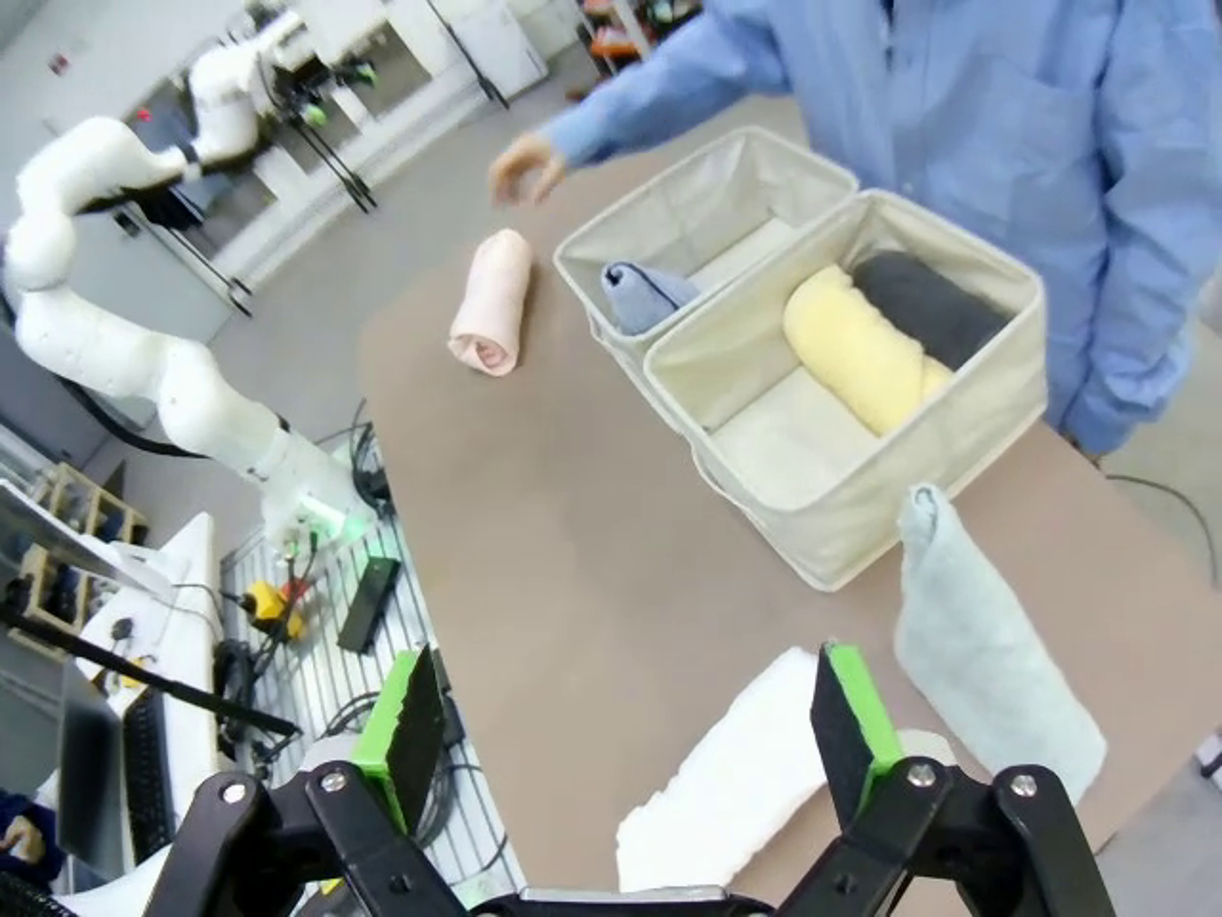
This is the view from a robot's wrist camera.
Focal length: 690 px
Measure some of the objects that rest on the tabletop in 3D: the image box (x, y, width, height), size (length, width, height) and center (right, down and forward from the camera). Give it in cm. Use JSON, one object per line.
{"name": "light blue towel", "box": [895, 485, 212, 317], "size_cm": [18.0, 6.8, 20.1], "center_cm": [23.8, 13.4, 35.5]}

